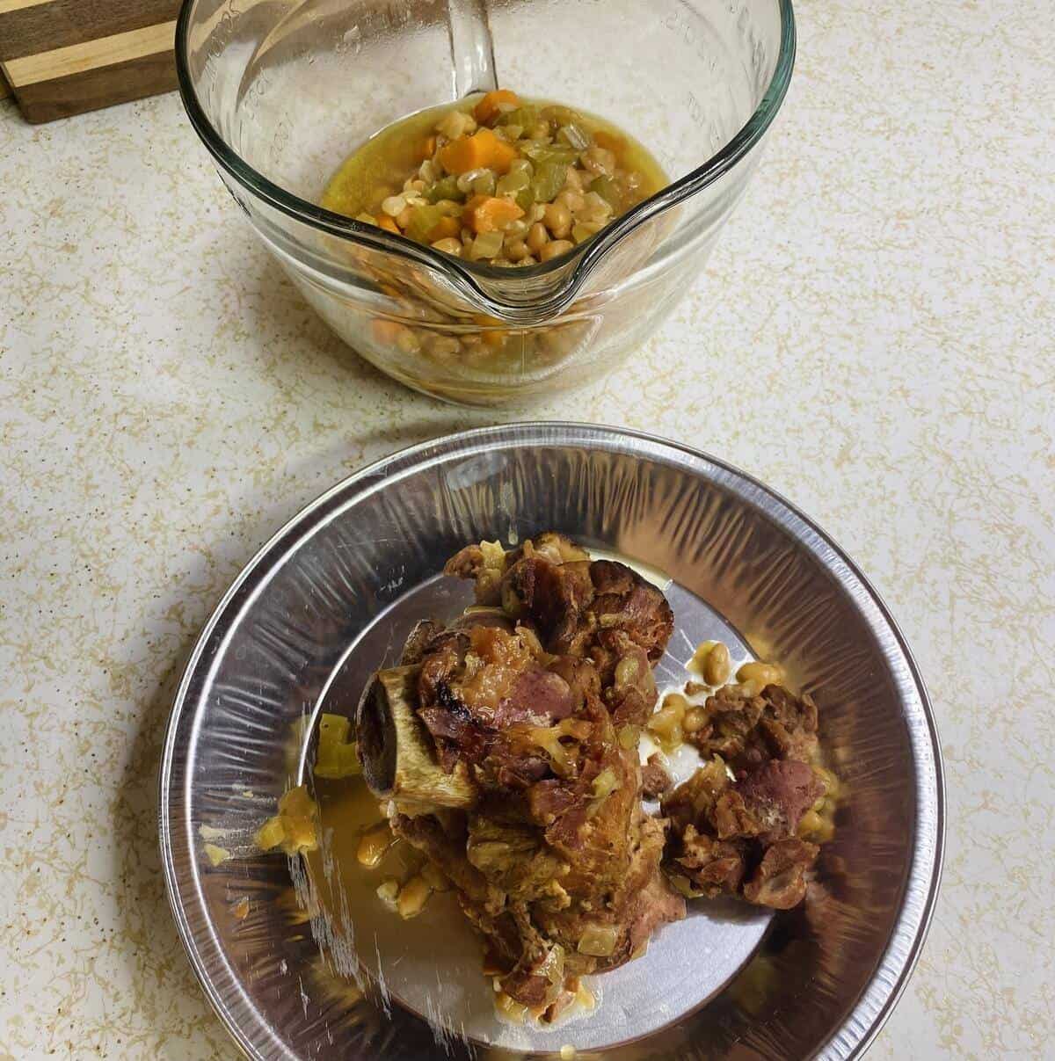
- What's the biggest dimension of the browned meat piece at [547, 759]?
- 13.0 cm
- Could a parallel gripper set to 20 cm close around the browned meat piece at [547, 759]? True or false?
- true
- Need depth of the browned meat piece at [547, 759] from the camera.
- 43.4 cm
